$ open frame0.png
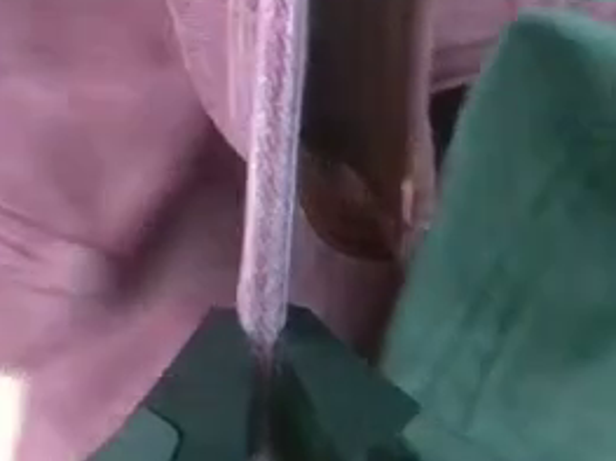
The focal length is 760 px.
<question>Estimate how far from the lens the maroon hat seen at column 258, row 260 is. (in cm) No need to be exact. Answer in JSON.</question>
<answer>{"estimate_cm": 10}</answer>
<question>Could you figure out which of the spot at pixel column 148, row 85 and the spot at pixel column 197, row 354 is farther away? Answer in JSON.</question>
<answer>{"estimate": "spot at pixel column 148, row 85"}</answer>
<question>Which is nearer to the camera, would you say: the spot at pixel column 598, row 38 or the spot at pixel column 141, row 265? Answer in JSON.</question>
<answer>{"estimate": "spot at pixel column 598, row 38"}</answer>
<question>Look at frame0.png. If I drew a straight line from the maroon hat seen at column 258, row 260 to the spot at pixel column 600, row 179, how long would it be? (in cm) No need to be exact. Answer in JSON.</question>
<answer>{"estimate_cm": 9}</answer>
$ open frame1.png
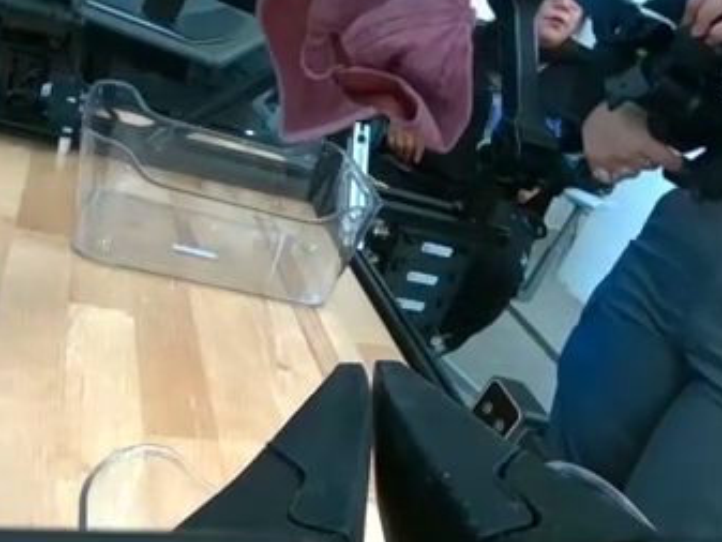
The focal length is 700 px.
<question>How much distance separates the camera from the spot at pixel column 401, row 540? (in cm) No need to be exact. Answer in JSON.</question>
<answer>{"estimate_cm": 8}</answer>
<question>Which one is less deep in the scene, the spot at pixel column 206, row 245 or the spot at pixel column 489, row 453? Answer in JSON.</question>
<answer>{"estimate": "spot at pixel column 489, row 453"}</answer>
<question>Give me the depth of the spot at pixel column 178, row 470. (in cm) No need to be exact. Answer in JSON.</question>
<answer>{"estimate_cm": 39}</answer>
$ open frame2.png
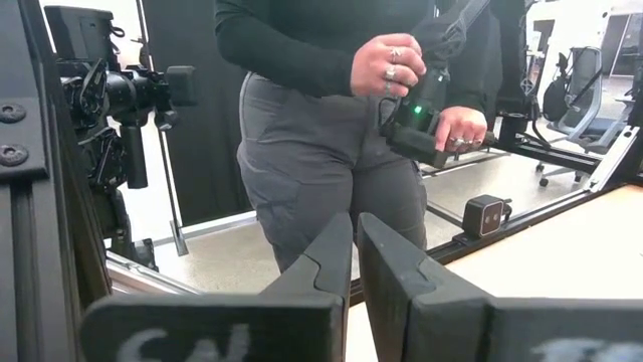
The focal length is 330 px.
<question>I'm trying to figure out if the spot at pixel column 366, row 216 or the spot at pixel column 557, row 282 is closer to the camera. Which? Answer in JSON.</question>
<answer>{"estimate": "spot at pixel column 366, row 216"}</answer>
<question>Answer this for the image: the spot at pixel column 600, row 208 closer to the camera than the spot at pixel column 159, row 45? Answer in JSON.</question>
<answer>{"estimate": true}</answer>
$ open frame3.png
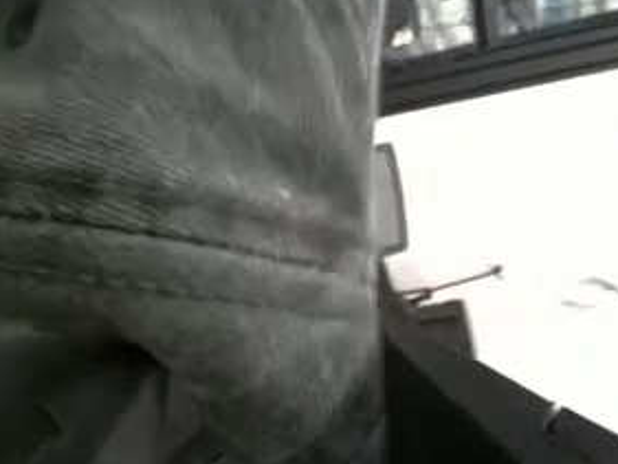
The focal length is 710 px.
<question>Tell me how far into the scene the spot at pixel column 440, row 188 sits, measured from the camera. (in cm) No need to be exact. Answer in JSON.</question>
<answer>{"estimate_cm": 341}</answer>
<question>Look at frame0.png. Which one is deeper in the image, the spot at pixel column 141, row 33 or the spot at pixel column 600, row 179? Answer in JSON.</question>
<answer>{"estimate": "spot at pixel column 141, row 33"}</answer>
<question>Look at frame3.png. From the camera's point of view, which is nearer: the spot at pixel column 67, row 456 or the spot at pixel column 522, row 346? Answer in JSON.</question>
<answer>{"estimate": "spot at pixel column 67, row 456"}</answer>
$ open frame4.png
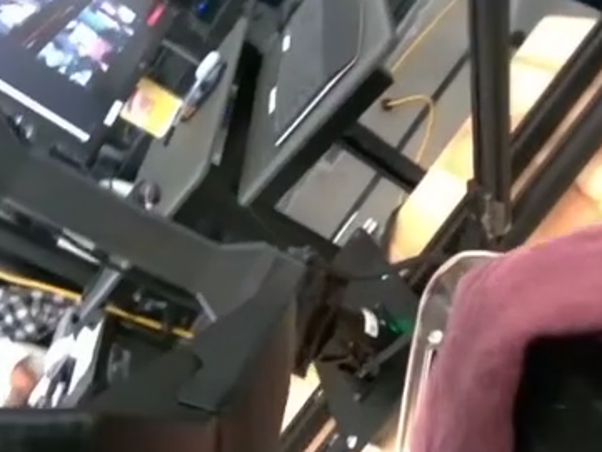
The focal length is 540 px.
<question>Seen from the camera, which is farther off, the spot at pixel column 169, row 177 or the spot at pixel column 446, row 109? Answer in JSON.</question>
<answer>{"estimate": "spot at pixel column 446, row 109"}</answer>
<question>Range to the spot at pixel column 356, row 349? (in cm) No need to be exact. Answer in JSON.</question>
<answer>{"estimate_cm": 43}</answer>
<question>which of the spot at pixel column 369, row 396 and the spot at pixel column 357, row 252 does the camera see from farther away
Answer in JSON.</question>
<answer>{"estimate": "spot at pixel column 357, row 252"}</answer>
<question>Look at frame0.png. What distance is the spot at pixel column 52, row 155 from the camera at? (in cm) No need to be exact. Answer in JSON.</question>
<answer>{"estimate_cm": 22}</answer>
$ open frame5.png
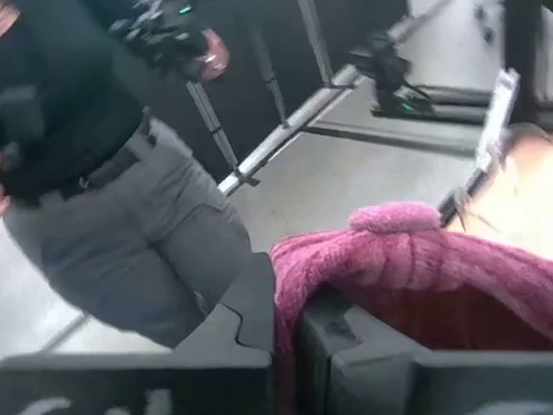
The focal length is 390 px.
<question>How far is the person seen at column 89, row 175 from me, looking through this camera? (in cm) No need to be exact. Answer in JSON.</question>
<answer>{"estimate_cm": 63}</answer>
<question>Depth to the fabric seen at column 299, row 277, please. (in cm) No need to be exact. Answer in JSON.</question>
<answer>{"estimate_cm": 9}</answer>
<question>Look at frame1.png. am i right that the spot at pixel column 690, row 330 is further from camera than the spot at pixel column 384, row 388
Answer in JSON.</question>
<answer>{"estimate": true}</answer>
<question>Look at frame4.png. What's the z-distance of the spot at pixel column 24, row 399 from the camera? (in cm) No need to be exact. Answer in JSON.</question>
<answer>{"estimate_cm": 270}</answer>
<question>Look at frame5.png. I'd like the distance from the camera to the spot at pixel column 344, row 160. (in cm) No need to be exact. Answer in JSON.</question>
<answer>{"estimate_cm": 264}</answer>
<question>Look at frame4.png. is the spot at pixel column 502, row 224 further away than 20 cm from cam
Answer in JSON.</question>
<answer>{"estimate": true}</answer>
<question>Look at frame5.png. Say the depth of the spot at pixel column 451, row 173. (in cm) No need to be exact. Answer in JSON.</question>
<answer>{"estimate_cm": 219}</answer>
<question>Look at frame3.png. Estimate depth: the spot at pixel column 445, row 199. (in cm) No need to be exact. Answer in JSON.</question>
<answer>{"estimate_cm": 341}</answer>
